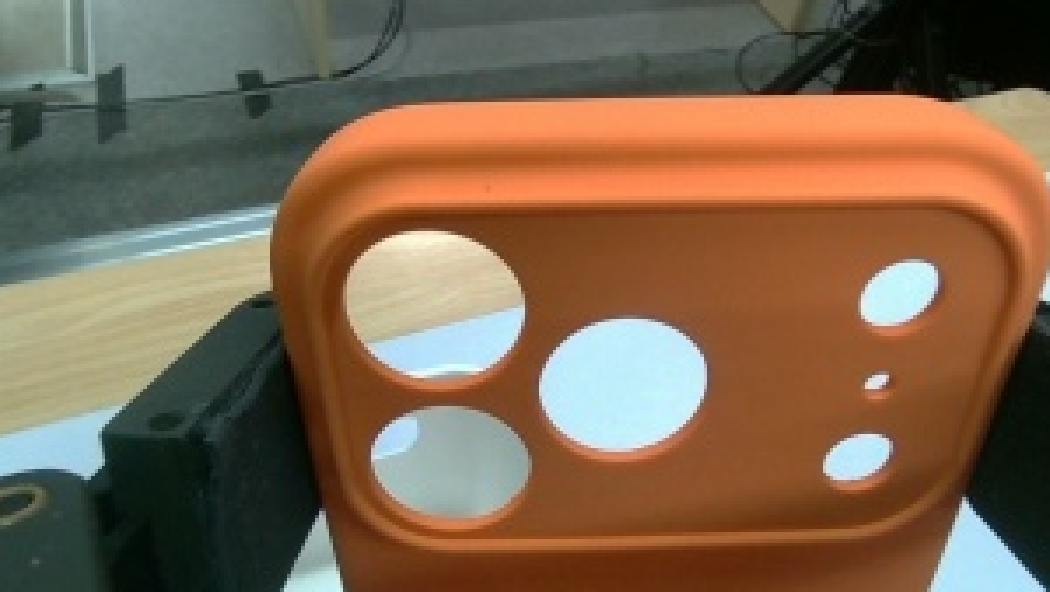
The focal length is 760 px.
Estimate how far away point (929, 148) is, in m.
0.061
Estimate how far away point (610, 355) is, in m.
0.377
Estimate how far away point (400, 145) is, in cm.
6.1
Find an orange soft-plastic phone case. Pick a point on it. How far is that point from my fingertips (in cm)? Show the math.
Where the fingertips would meet: pixel (623, 325), depth ≈ 11.2 cm
Orange soft-plastic phone case: pixel (687, 586), depth ≈ 8.3 cm
Forward = object depth − fingertip depth = 8.3 − 11.2 = -2.9 cm
Right of the fingertips ≈ 0.5 cm
Down from the fingertips ≈ 2.8 cm
Straight-line distance = √(forward² + right² + down²) = √((-2.9)² + 0.5² + 2.8²) = 4.1 cm
